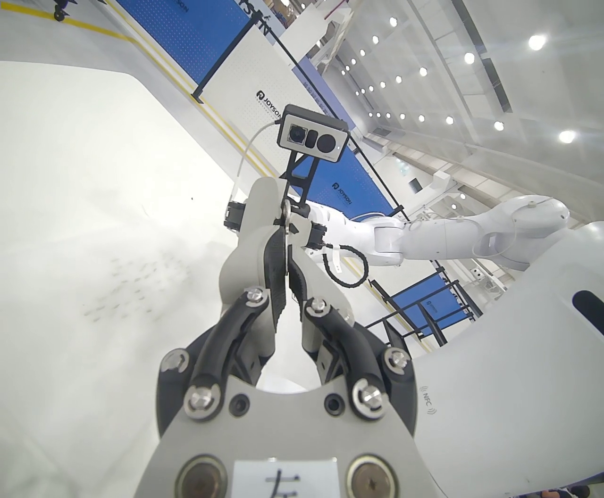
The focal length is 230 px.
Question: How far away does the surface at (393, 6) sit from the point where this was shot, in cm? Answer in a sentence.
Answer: The surface at (393, 6) has a depth from the camera of 481.0 cm.

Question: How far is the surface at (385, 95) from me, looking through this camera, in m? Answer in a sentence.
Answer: In this image, the depth of the surface at (385, 95) is roughly 6.803 m.

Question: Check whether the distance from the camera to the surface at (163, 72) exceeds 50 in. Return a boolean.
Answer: true

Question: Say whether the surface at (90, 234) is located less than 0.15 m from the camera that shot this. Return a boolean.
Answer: false

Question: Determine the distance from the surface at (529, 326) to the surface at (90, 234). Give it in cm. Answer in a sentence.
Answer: The distance separating the surface at (529, 326) and the surface at (90, 234) is roughly 55.6 cm.

